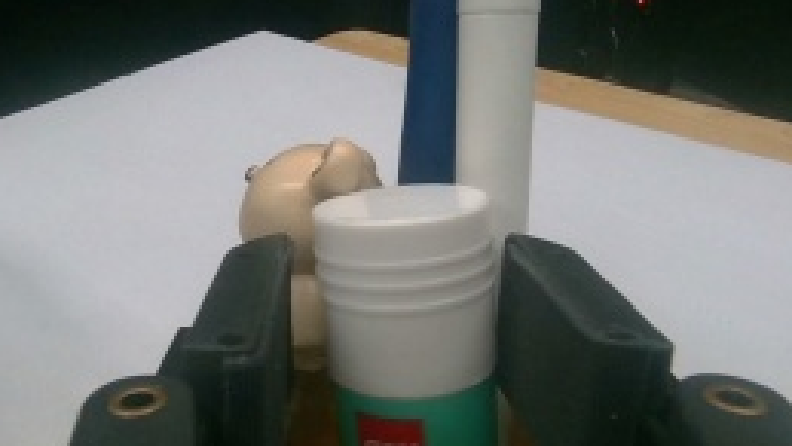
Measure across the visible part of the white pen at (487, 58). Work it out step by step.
True size ≈ 1.2 cm
Edge pixels: (457, 58), (536, 58)
Size in pixels = 536 − 457 = 79 px
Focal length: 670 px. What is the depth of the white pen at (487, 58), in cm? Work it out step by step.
Distance from the camera = focal length × true size / size in pixels = 670 × 1.2 / 79 = 10.2 cm
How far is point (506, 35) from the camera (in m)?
0.101
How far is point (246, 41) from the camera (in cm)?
52.8
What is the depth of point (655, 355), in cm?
6.3
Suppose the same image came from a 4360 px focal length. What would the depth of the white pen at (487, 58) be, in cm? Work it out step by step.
Distance from the camera = focal length × true size / size in pixels = 4360 × 1.2 / 79 = 66.2 cm
